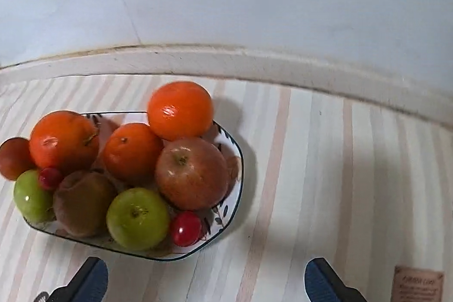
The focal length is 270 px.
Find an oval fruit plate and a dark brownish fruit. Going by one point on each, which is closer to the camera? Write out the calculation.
Oval fruit plate: at (217, 218), depth ≈ 23.2 cm
Dark brownish fruit: at (191, 175), depth ≈ 20.2 cm
Comparison: 20.2 < 23.2
Answer: dark brownish fruit
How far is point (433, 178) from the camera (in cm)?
23.1
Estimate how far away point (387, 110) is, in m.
0.278
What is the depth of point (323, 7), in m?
0.209
